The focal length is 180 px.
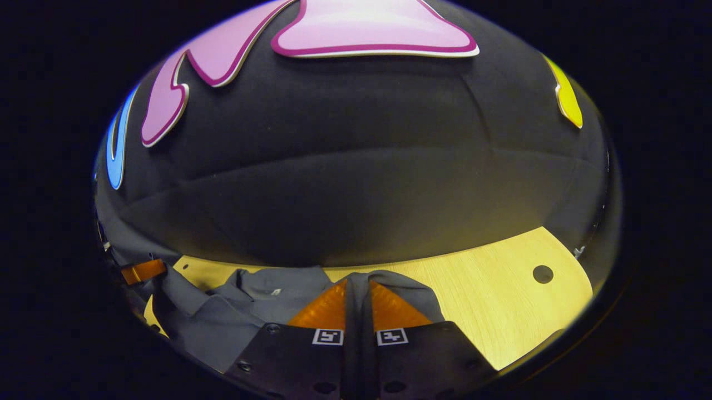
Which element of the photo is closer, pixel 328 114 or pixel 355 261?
pixel 328 114

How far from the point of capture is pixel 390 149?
0.467ft

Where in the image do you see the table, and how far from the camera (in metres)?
[489, 300], 0.181 metres

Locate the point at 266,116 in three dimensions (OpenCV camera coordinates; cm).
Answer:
(-7.2, -7.9, 11.3)

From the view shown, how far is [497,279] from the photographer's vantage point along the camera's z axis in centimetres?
21.1

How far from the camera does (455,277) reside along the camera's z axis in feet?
0.821

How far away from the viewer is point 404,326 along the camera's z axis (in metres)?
0.072

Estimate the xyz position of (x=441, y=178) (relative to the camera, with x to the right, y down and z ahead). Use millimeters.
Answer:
(88, -30, 167)

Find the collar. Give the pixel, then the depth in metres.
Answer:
[267, 291], 0.262 metres

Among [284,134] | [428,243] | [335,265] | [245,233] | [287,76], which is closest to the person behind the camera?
[287,76]

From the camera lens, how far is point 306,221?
0.202 m

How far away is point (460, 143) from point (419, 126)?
4.8cm

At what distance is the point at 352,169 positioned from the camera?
155 mm

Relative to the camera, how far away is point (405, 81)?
10.0 centimetres

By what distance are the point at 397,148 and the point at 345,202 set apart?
8.1 cm

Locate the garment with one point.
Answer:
[222, 322]

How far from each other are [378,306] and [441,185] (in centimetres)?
14.5

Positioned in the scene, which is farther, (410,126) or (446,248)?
(446,248)

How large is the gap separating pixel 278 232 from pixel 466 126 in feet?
0.833

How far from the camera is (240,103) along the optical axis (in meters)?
0.099
